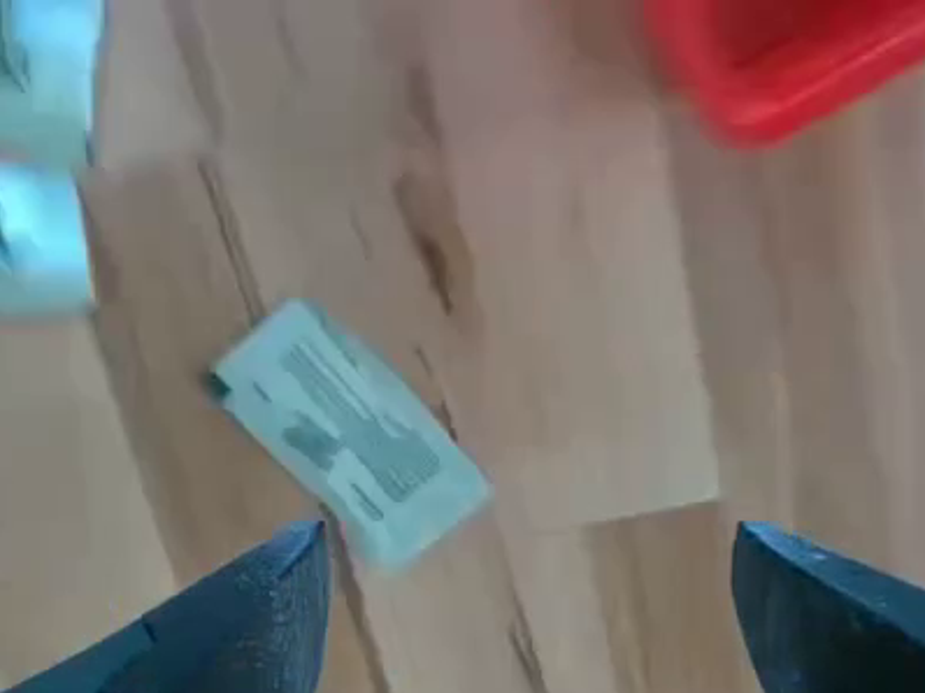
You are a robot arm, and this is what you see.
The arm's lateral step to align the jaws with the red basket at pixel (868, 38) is 4 cm to the right.
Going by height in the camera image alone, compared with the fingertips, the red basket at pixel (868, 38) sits higher.
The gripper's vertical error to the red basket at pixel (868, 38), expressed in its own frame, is 7 cm up.
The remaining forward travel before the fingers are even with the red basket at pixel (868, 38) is 2 cm.
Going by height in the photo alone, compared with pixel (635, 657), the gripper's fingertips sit higher.
